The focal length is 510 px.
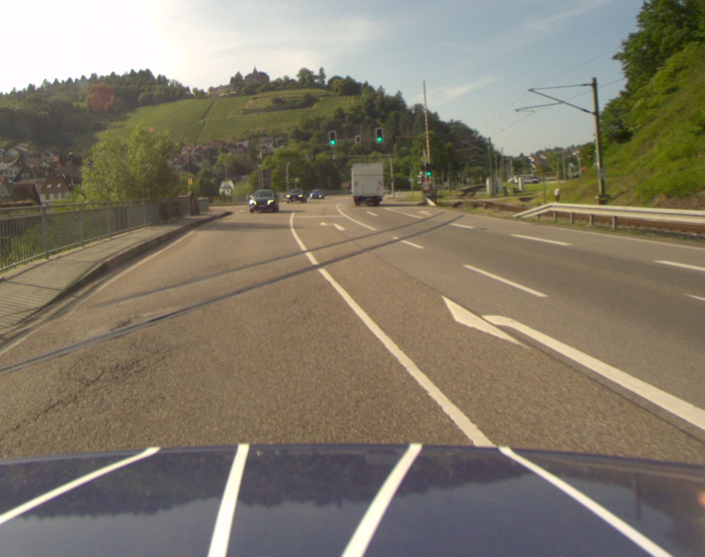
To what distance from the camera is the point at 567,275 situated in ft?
34.5

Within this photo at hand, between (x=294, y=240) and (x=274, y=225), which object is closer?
(x=294, y=240)

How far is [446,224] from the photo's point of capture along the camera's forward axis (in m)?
26.2

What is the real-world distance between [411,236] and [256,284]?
11088mm

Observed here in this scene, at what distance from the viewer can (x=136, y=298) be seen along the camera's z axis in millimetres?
7913

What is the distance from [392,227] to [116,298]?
57.5 ft

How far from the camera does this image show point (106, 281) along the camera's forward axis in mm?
9201

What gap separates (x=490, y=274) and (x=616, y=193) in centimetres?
2833

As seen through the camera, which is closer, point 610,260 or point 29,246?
point 29,246

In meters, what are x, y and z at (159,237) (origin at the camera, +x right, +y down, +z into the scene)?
(-6.49, -1.29, 16.02)

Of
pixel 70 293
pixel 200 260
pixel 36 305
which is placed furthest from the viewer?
pixel 200 260

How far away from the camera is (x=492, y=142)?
6633 centimetres

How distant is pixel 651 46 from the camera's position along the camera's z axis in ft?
283

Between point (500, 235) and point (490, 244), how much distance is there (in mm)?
3672

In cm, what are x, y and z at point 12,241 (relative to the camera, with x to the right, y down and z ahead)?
(-640, -61, 850)

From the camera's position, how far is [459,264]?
466 inches

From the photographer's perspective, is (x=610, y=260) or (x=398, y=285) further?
(x=610, y=260)

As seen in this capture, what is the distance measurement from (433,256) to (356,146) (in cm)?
3454

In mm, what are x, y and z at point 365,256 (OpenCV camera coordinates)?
(193, -590, 13343)

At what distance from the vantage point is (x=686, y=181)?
88.7 ft

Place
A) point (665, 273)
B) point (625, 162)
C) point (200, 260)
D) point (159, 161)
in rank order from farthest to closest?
point (625, 162)
point (159, 161)
point (200, 260)
point (665, 273)

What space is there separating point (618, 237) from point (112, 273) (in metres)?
14.7

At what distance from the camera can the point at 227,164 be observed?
5839 cm
